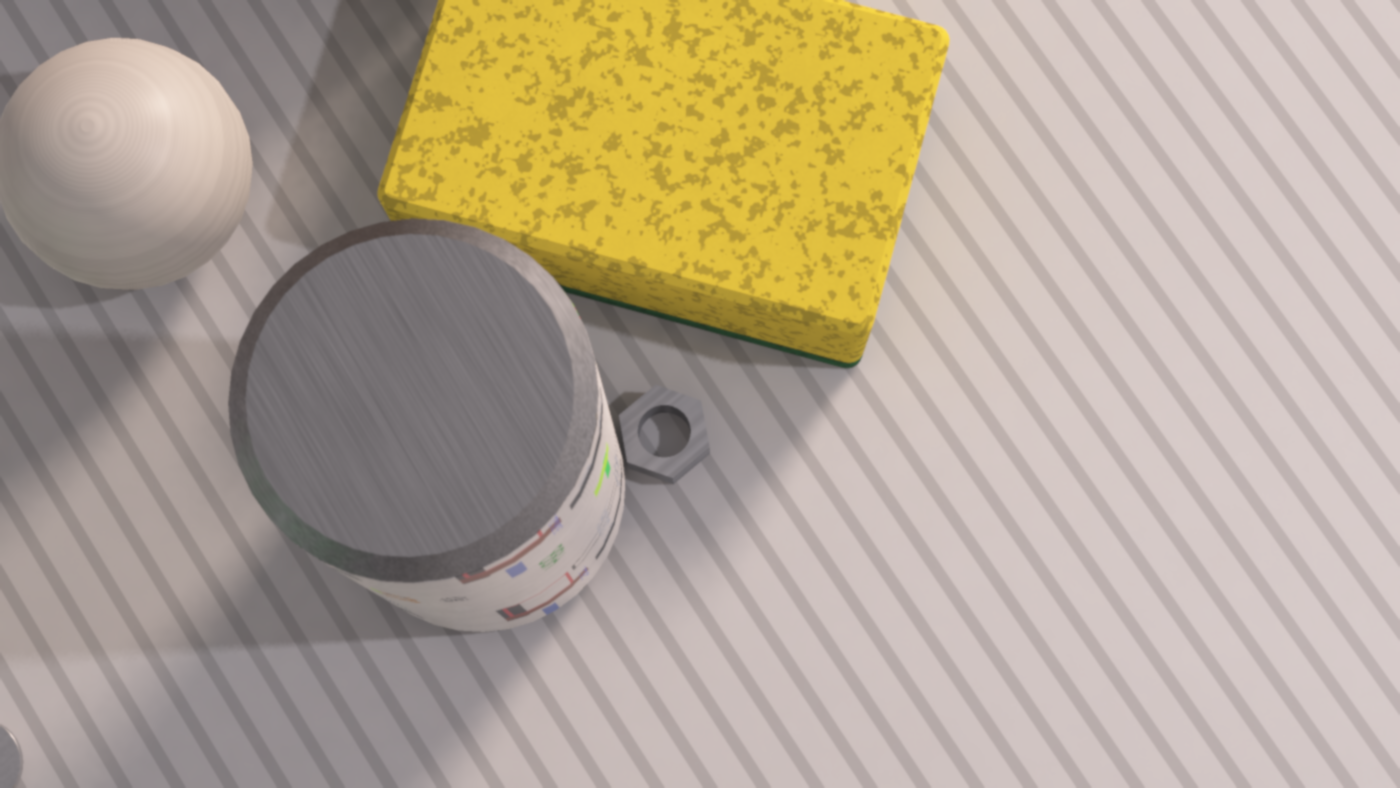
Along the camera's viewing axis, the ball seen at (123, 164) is 17.6 inches out.
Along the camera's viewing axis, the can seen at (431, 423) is 14.4 inches out.
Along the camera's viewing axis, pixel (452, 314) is 14.6 inches out.
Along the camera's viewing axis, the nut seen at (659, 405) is 18.9 inches out.
